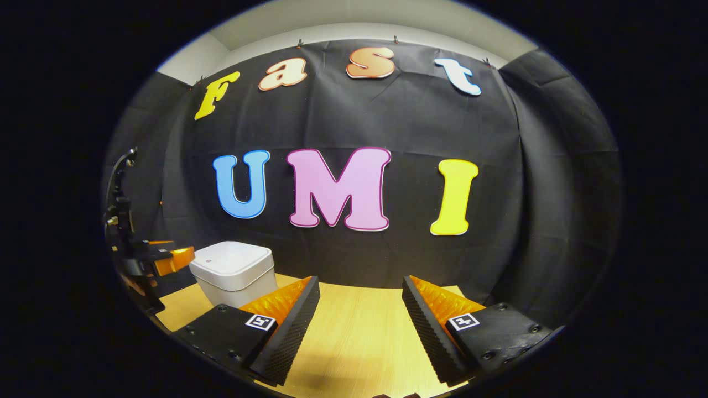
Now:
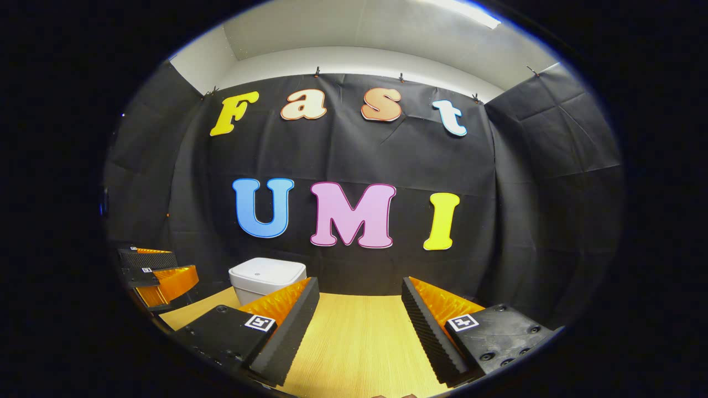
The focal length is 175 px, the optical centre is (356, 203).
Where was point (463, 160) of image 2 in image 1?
[479, 121]
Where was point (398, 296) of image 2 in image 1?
[398, 291]
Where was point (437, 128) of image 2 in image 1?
[443, 84]
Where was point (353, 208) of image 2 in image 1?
[336, 179]
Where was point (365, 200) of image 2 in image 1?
[352, 169]
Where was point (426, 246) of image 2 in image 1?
[433, 230]
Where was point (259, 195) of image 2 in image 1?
[237, 172]
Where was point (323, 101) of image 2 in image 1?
[304, 67]
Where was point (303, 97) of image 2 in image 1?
[282, 67]
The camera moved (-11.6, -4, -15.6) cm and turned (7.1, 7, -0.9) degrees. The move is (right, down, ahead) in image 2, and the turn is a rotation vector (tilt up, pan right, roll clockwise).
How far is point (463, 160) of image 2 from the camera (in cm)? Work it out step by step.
Match in image 1: (479, 121)
Lens distortion: too large to triangulate
Depth by eye ≈ 72.6 cm
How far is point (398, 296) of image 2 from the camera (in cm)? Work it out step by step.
Match in image 1: (398, 291)
Lens distortion: too large to triangulate
Depth by eye ≈ 74.7 cm
